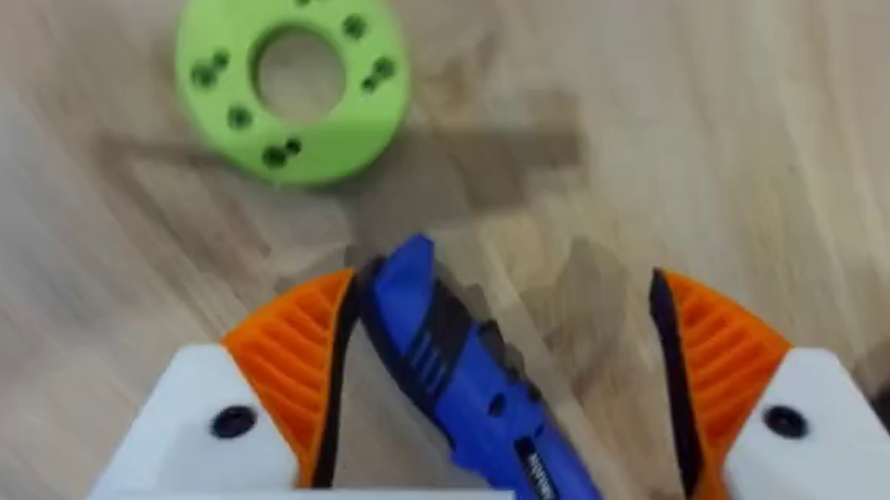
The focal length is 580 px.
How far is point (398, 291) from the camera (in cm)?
25.0
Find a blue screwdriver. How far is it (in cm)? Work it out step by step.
Position in the image: (472, 400)
Edges: (446, 439), (527, 379)
Size in the image = √((527 − 446)² + (439 − 379)²) = 101 px
True size ≈ 4.9 cm
Distance = focal length × true size / size in the image = 580 × 4.9 / 101 = 28.1 cm
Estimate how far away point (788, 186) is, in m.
0.34
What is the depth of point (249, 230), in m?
0.26
